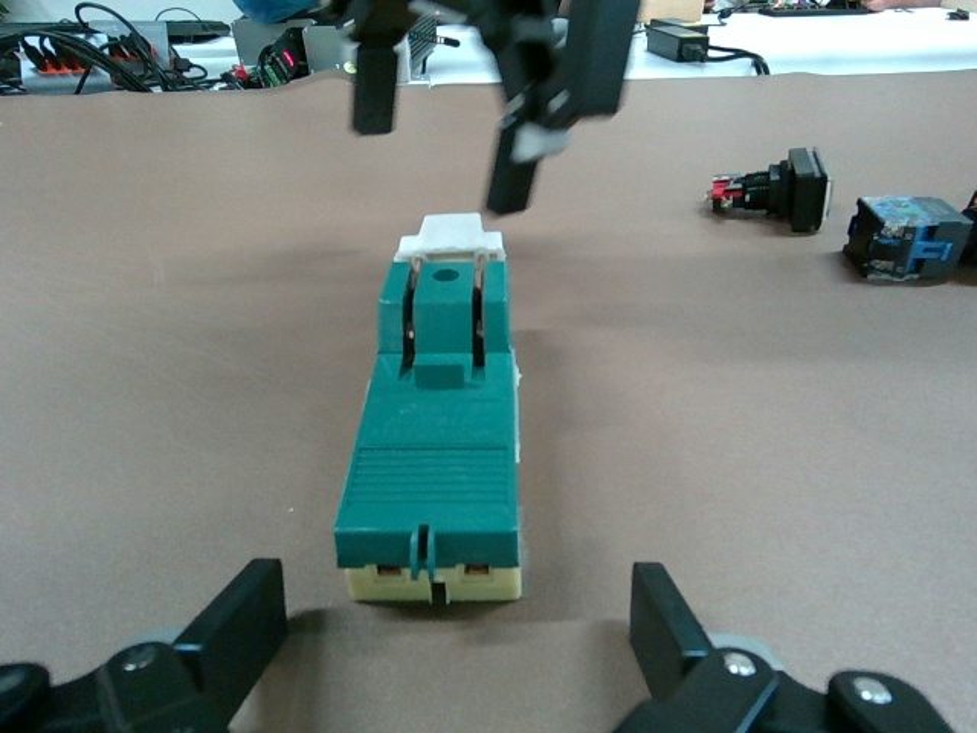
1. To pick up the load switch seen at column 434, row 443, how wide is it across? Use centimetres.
Approx. 4.3 centimetres
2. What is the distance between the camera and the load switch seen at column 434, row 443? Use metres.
Approx. 0.156 metres
